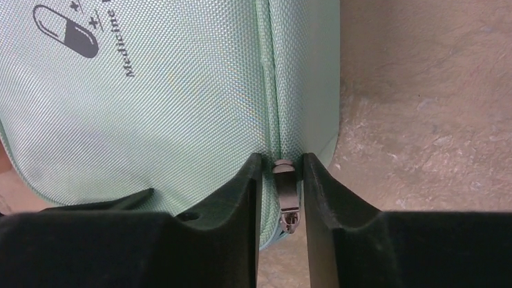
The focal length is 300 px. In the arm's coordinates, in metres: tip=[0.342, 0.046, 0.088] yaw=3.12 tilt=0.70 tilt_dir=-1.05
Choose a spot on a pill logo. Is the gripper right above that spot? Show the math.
Pill logo: pixel (56, 25)
Going straight down, the gripper lands at: (283, 157)
Error right in the picture ≈ -0.125 m
Error up in the picture ≈ 0.064 m
Picture right, in the arm's axes = (cos(yaw), sin(yaw)) = (cos(3.12), sin(3.12)) = (-1.000, 0.022)
Picture up, in the arm's axes = (-sin(yaw), cos(yaw)) = (-0.022, -1.000)
Move = error right · picture right + error up · picture up = -0.125 · (-1.000, 0.022) + 0.064 · (-0.022, -1.000) = (0.124, -0.067) m
New position = tip + move = (0.342, 0.046) + (0.124, -0.067) = (0.466, -0.021) m
Length of the move = √(0.124² + (-0.067)²) = 0.141 m
Lined up (within 0.02 m)? 0.141 ≥ 0.02, so no
